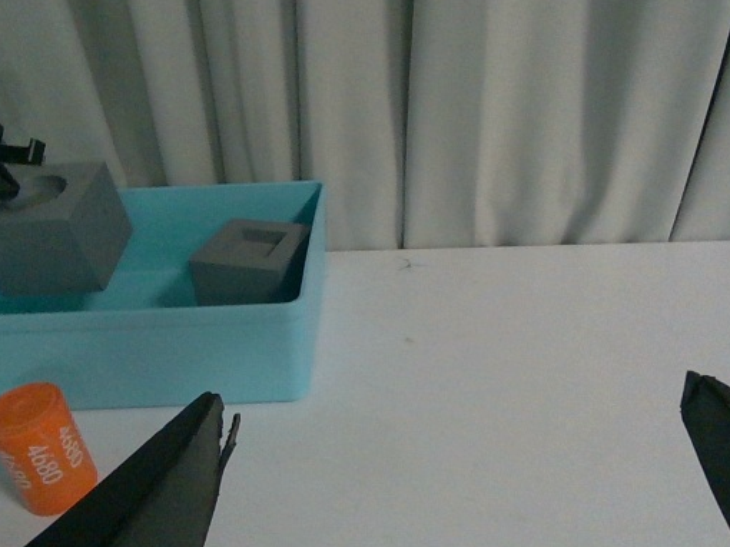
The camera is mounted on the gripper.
### Looking at this photo, what's the depth of the cylinder seen at (42, 447) in inches?
I'd estimate 14.3 inches.

### Could you estimate how far the point at (407, 222) is from the camera in inches?
That's 26.6 inches.

### Give me the depth of the point at (650, 83). [inches]
The camera is 22.6 inches from the point at (650, 83).

### In this picture, how far from the camera is the point at (444, 491) in inches?
I'd say 15.6 inches.

### Between the cylinder seen at (42, 447) and the point at (364, 168), what's the distance in inches?
I get 16.1 inches.

### From this vantage point, how far off is the point at (149, 159) in inches?
I'd say 25.3 inches.

### If you stretched a string from the point at (444, 491) straight to the point at (149, 159), how long would it be in inches?
About 18.7 inches.

### How far is the point at (650, 83) away from the point at (65, 491) in inches?
24.9 inches or so.

